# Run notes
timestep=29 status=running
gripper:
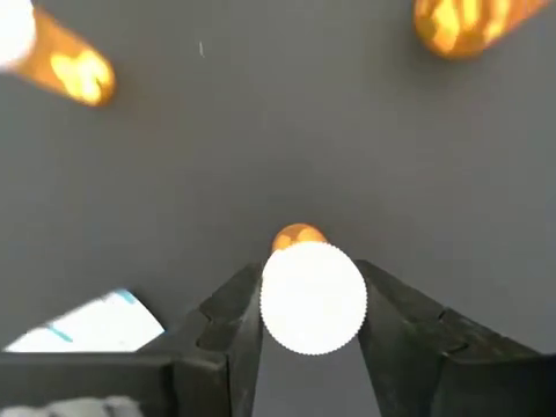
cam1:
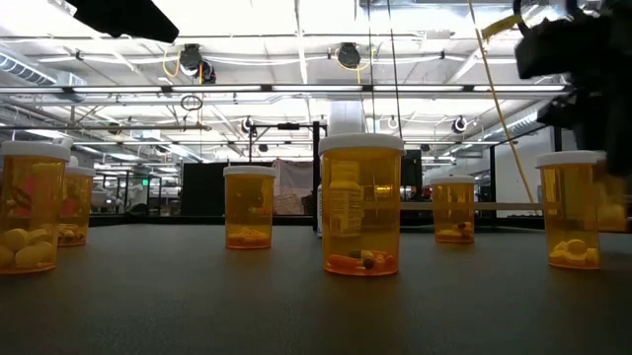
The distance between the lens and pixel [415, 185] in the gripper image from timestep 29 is sixteen centimetres.
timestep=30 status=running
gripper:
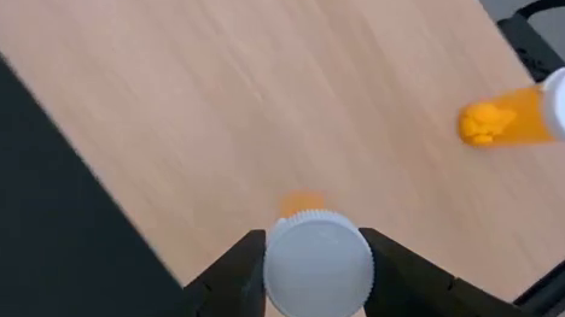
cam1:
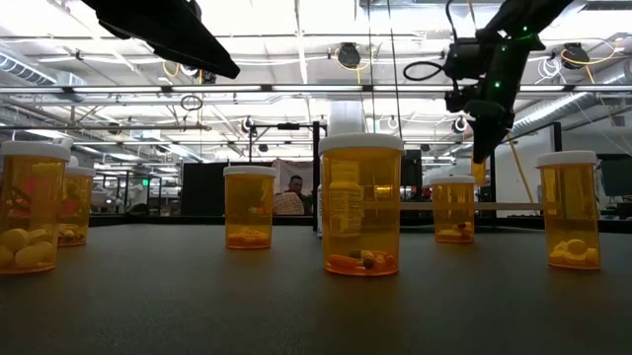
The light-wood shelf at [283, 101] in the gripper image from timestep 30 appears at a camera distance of eighteen centimetres.
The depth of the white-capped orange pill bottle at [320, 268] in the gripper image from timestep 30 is nine centimetres.
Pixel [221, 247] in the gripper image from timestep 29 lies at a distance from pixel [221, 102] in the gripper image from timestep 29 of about seven centimetres.
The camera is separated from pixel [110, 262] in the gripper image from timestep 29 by seventeen centimetres.
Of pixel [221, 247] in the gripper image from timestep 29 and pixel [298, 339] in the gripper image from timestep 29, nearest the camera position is pixel [298, 339] in the gripper image from timestep 29.
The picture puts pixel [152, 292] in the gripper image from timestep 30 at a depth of twenty-one centimetres.
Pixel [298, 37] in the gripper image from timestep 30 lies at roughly eighteen centimetres from the camera.
